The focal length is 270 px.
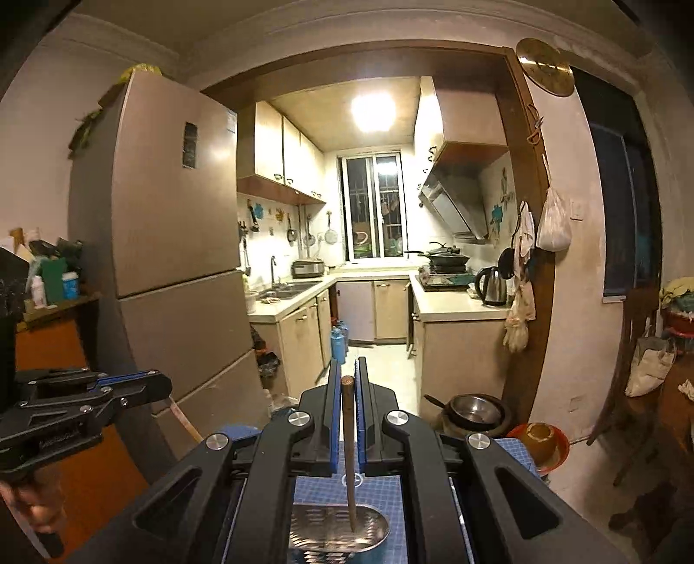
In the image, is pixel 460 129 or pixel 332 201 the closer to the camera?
pixel 460 129

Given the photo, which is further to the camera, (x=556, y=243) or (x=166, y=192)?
(x=556, y=243)

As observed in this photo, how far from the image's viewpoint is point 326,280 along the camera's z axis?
267.3cm

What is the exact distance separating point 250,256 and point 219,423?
1.609 m

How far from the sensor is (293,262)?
9.648ft

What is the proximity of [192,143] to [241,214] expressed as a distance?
139.6 centimetres

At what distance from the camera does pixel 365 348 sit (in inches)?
112.94

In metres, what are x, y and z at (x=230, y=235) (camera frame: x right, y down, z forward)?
(-0.446, -0.232, 0.950)

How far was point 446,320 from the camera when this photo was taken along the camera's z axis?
1.279 metres

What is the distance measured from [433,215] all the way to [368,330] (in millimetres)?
1502

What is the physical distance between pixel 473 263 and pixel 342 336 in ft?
4.523

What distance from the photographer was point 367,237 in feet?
10.765

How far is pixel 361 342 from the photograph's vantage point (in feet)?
9.694

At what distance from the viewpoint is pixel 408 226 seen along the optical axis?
3.119 metres

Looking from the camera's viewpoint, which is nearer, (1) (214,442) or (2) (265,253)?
(1) (214,442)

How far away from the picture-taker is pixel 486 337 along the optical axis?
1252 millimetres

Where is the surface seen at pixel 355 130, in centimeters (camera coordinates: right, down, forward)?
(9.3, -171.0, 238.3)
